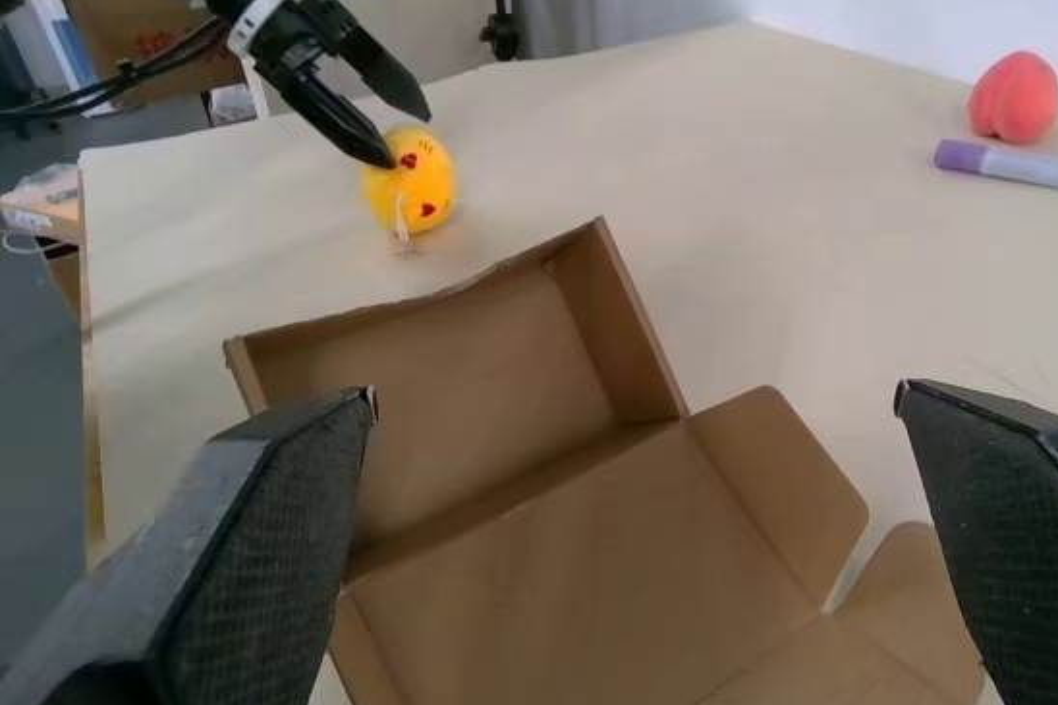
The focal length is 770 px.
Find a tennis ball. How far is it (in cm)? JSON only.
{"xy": [414, 194], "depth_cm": 47.2}
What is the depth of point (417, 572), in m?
0.243
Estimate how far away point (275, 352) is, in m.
0.258
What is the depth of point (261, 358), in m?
0.255
